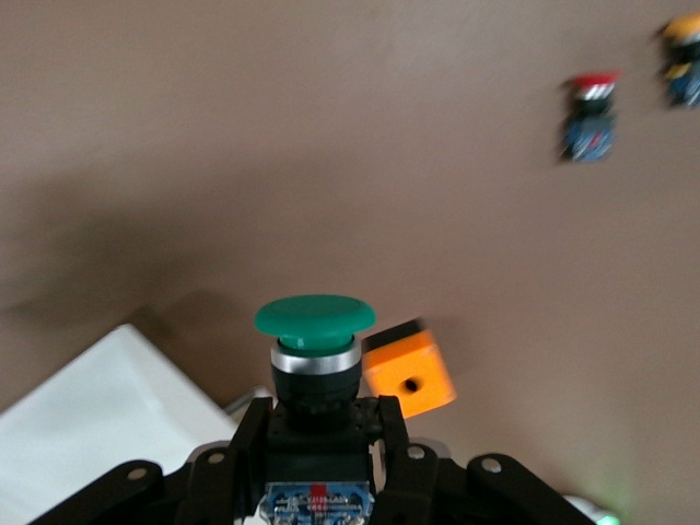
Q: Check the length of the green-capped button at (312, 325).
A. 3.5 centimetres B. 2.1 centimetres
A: A. 3.5 centimetres
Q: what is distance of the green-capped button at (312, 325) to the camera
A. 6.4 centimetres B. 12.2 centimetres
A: B. 12.2 centimetres
